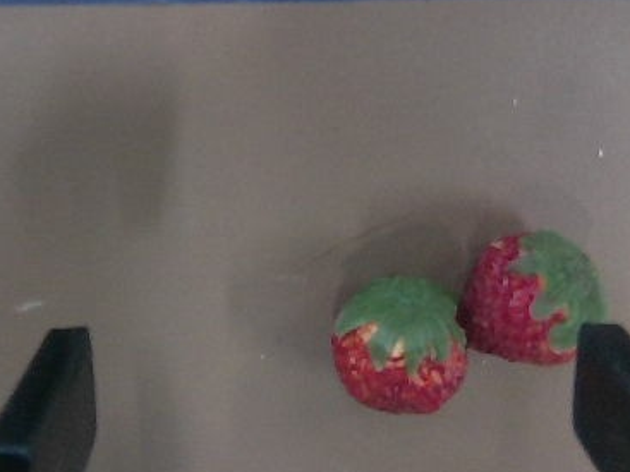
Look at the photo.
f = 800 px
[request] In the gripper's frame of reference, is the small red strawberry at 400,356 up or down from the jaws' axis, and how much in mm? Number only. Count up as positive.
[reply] -9
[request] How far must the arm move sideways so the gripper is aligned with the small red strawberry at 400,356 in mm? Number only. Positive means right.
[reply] 16
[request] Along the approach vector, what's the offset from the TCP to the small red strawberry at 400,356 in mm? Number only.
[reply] 15
